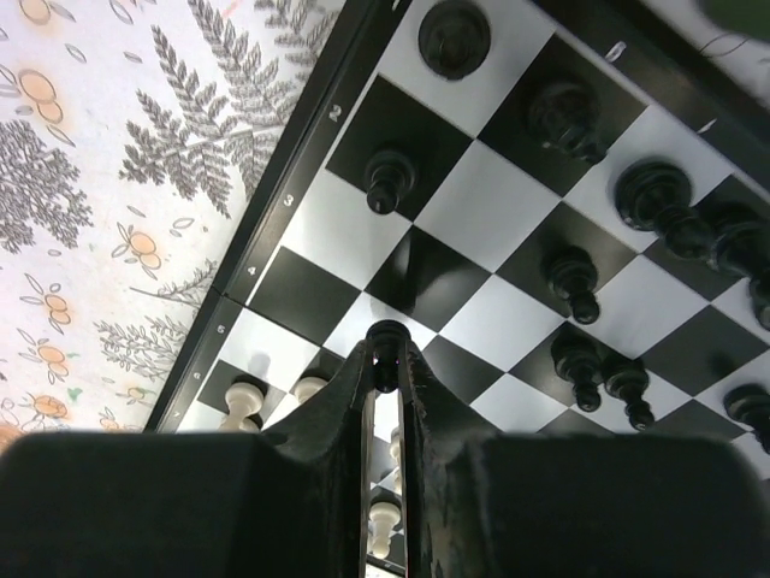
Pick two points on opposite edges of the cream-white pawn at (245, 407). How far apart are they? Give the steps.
Real span ~ 1.3 cm
Edges: (227, 405), (259, 410)
Apparent span = sqrt((259 - 227)**2 + (410 - 405)**2) = 32 px
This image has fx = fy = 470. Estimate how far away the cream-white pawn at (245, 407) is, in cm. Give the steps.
Depth = focal length * real span / apparent span = 470 * 1.3 / 32 = 19.1 cm
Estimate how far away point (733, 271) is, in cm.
13.2
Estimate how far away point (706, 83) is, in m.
0.12
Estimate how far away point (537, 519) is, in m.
0.03
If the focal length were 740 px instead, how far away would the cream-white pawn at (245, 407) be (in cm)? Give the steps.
Depth = focal length * real span / apparent span = 740 * 1.3 / 32 = 30.1 cm
